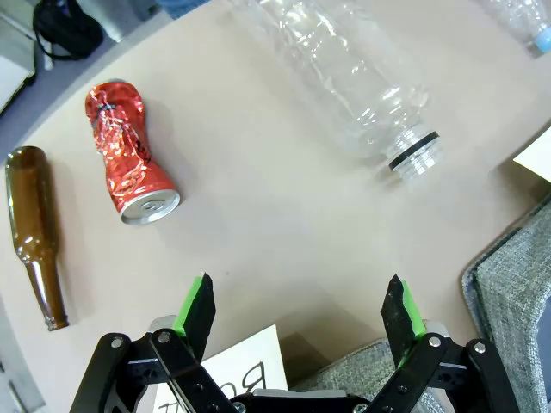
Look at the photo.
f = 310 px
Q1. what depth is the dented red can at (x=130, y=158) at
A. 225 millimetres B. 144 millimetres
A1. A

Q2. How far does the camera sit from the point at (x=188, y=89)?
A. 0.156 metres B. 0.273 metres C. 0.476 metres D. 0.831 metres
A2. B

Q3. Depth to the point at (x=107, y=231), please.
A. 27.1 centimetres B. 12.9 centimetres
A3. A

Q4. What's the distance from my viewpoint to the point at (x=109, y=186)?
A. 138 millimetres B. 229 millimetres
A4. B

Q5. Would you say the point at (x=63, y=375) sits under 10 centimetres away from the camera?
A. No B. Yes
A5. A

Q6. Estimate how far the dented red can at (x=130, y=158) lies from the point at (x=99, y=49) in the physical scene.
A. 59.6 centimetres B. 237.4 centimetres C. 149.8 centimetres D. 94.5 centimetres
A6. C

